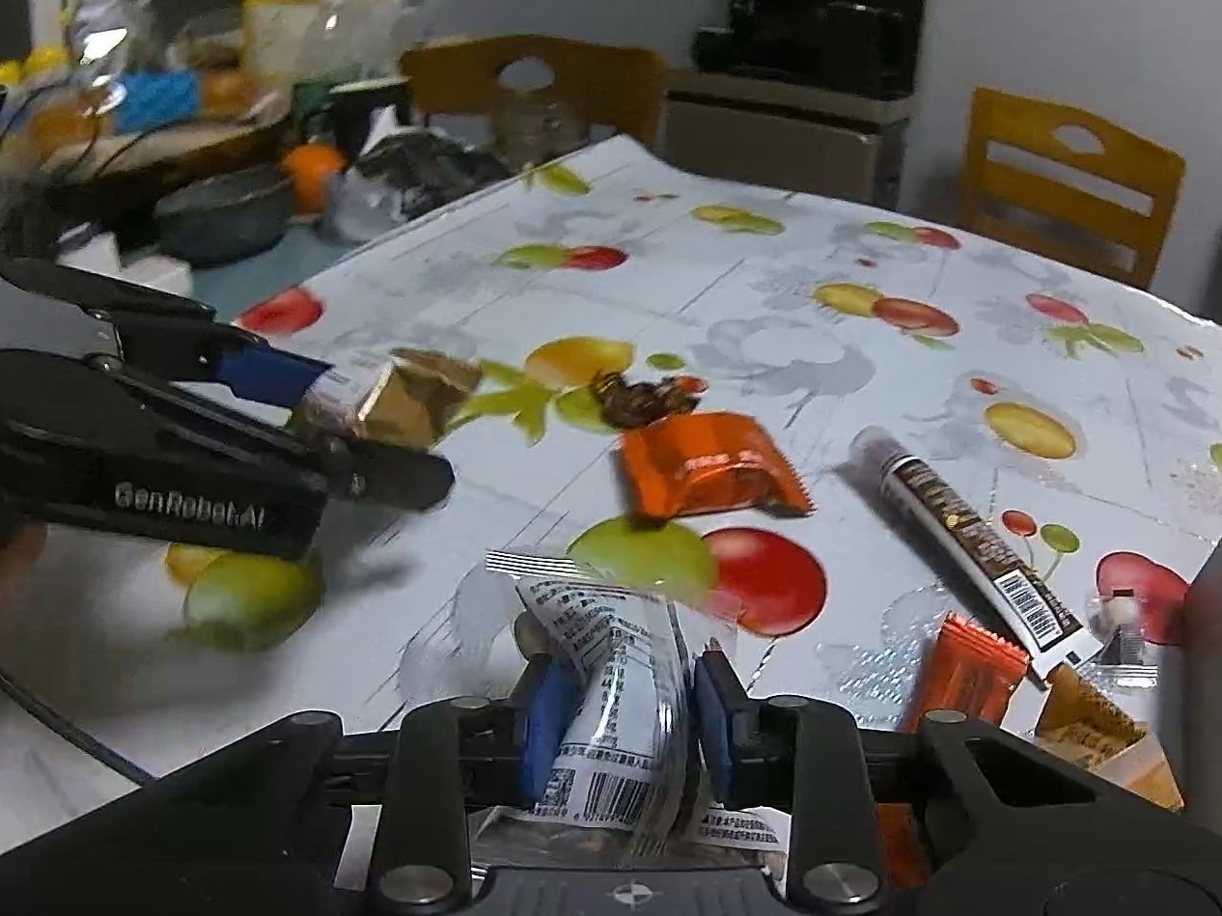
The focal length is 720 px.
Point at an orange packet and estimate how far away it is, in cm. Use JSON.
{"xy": [699, 461], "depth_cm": 27.0}
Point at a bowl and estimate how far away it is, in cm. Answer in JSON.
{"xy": [227, 217], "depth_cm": 48.1}
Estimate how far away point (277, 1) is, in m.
0.658
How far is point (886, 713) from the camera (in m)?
0.205
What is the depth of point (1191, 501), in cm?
29.7
